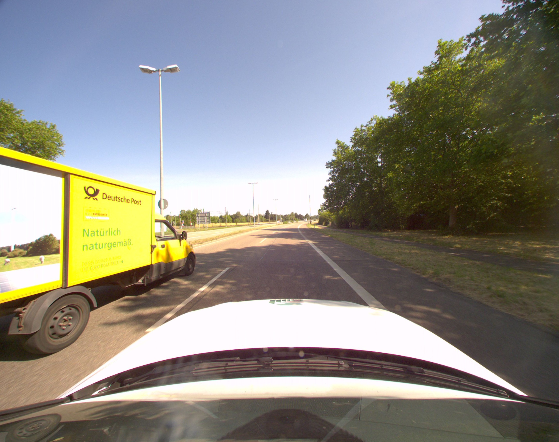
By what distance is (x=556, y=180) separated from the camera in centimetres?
758

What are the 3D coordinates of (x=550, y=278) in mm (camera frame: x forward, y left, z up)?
(5326, -6802, -1463)

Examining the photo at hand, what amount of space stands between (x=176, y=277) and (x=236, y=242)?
10.5m

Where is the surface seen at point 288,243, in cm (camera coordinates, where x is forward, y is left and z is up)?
(1392, -36, -160)

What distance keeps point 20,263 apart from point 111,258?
1127 millimetres

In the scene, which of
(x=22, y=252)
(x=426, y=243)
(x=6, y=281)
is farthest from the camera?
(x=426, y=243)

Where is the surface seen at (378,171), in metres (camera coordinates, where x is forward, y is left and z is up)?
(26.26, -11.94, 5.99)

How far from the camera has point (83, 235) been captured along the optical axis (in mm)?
2795

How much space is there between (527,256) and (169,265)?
13.6 meters

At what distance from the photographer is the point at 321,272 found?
6156 millimetres

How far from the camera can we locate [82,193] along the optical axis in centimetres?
279

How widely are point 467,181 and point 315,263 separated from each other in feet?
57.4

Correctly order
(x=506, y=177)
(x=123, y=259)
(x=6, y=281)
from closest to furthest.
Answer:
(x=6, y=281), (x=123, y=259), (x=506, y=177)

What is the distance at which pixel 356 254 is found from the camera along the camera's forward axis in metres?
9.22

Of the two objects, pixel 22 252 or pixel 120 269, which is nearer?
pixel 22 252

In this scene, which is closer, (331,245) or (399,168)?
(331,245)

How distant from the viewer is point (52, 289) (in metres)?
2.40

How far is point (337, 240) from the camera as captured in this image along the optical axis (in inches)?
612

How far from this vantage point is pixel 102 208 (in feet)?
10.2

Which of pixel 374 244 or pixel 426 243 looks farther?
pixel 426 243

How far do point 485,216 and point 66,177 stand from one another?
25812 millimetres

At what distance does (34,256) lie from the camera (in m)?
2.24

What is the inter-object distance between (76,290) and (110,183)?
1589 millimetres
